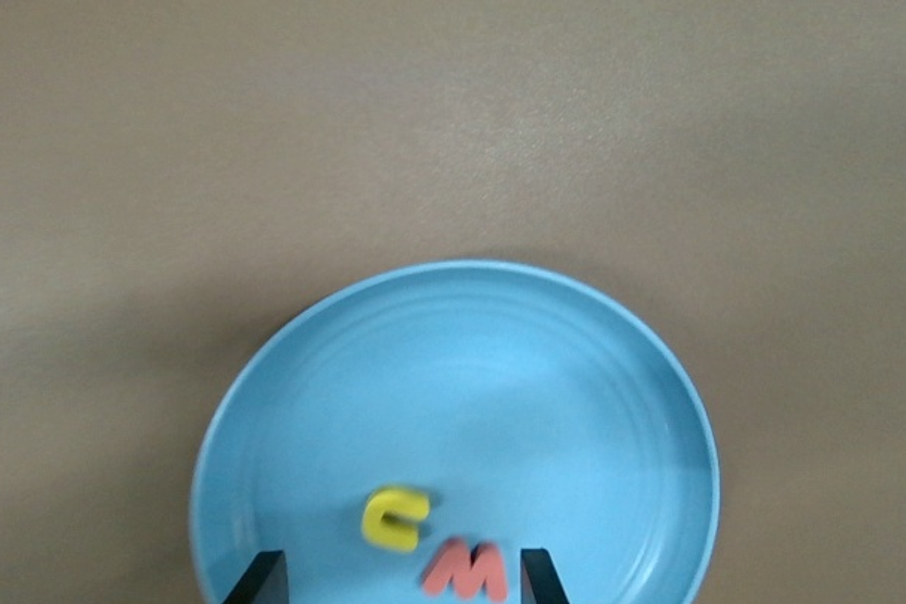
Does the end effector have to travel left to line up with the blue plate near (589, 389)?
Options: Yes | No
No
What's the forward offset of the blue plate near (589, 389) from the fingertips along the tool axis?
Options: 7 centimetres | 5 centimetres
7 centimetres
